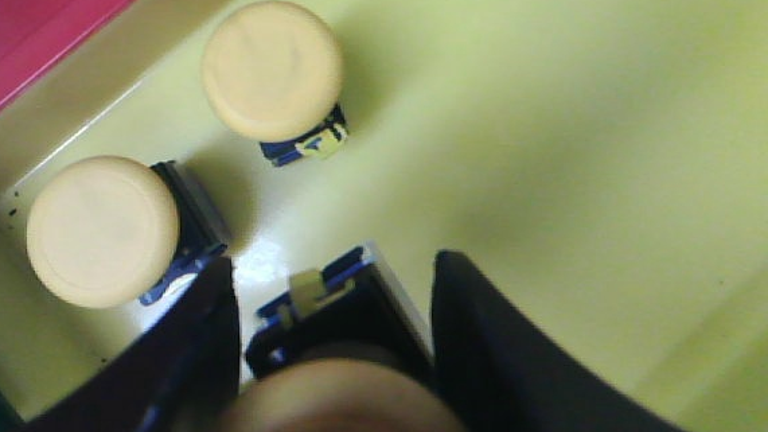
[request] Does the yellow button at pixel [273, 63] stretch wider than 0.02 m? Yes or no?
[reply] yes
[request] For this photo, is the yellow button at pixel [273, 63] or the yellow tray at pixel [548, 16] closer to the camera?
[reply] That would be the yellow button.
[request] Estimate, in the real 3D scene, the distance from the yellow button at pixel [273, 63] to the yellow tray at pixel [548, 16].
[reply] About 4.9 in.
